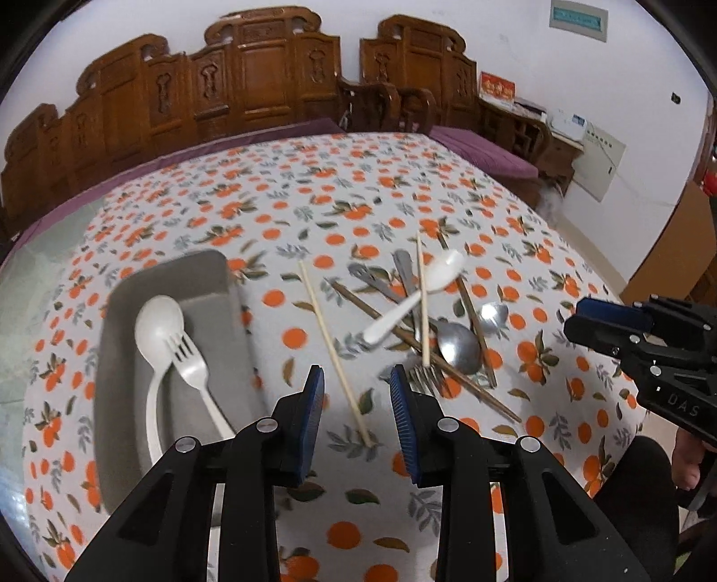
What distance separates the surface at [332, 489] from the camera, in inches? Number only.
6.0
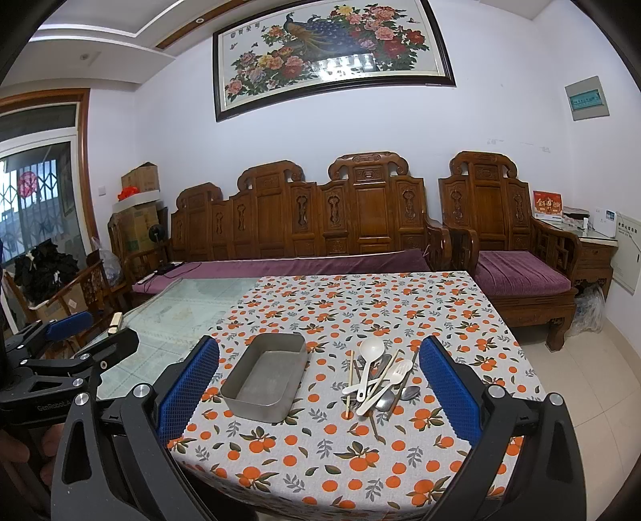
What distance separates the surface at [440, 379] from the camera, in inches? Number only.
3.6
